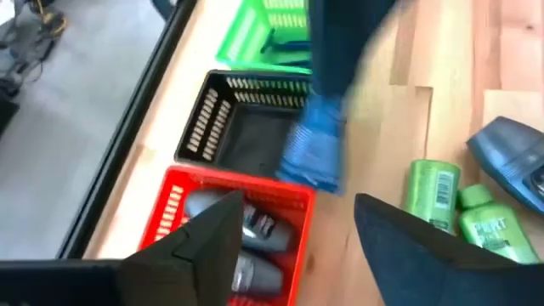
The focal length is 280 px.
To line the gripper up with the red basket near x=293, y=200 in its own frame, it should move 1 cm to the right and 7 cm down.
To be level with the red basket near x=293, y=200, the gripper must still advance 12 cm.
